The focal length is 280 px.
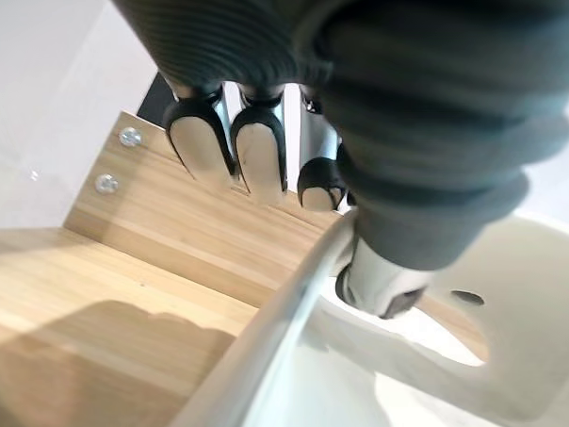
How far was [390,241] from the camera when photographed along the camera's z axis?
69mm

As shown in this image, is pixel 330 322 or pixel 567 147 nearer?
pixel 330 322

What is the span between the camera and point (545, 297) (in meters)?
0.135

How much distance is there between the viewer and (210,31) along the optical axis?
0.061m

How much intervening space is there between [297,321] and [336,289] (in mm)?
26

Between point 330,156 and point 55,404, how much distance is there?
0.290 feet

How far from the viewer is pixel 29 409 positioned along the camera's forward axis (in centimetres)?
4.6

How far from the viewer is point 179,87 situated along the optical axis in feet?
0.251

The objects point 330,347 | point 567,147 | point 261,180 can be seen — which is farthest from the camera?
point 567,147

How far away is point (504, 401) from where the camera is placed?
0.155 meters

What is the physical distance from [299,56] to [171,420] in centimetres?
7.9

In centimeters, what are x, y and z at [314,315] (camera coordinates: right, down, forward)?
(1.5, 5.0, 13.9)

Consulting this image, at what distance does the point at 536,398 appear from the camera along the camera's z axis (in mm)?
151

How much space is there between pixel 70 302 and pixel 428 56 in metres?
0.099

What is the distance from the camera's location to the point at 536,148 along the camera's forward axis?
0.052 m

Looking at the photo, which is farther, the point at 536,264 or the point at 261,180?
the point at 536,264

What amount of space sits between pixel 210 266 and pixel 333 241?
7.1cm

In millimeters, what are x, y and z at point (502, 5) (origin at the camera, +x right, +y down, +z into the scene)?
(31, -29, 39)

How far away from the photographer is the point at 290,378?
8.3 cm

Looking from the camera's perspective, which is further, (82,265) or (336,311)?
(336,311)

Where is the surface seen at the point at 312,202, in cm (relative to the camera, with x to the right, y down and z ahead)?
(1.0, -0.4, 9.6)

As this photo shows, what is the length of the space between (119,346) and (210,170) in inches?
2.15

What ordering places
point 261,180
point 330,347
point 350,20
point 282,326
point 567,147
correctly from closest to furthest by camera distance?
1. point 350,20
2. point 282,326
3. point 261,180
4. point 330,347
5. point 567,147
